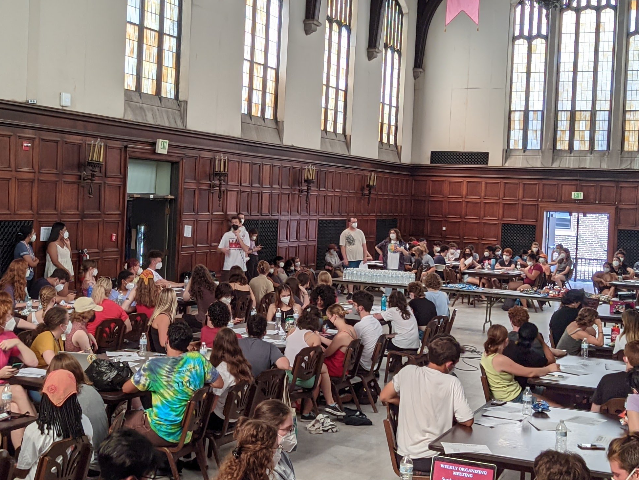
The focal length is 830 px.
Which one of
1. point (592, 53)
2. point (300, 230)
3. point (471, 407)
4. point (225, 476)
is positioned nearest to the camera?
point (225, 476)

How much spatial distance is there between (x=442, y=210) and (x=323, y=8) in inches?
372

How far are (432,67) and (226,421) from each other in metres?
22.8

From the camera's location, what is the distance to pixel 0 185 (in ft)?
37.3

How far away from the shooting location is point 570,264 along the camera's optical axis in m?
22.8

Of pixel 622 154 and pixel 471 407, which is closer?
pixel 471 407

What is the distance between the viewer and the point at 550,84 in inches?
1065

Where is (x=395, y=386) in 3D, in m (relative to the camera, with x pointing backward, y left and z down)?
(-6.27, -0.53, 1.06)

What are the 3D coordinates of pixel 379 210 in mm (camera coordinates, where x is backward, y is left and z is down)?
(-26035, -1764, -922)

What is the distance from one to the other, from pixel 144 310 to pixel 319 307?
6.84 feet

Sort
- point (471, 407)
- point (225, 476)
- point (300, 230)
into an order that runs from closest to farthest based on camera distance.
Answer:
point (225, 476) → point (471, 407) → point (300, 230)

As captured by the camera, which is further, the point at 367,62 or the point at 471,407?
the point at 367,62

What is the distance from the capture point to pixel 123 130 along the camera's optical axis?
13976 mm

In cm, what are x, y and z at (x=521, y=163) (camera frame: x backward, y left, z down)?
(-2757, -627, -247)

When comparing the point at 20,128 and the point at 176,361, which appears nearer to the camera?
the point at 176,361

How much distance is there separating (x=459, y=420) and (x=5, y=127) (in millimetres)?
8129

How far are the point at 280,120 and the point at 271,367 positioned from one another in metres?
12.7

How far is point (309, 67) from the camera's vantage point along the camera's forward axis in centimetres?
2085

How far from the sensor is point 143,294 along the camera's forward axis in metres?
9.41

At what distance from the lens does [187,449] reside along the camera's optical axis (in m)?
6.85

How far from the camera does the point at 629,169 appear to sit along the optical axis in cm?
2656

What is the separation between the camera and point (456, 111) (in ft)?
92.1

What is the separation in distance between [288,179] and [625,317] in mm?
12298
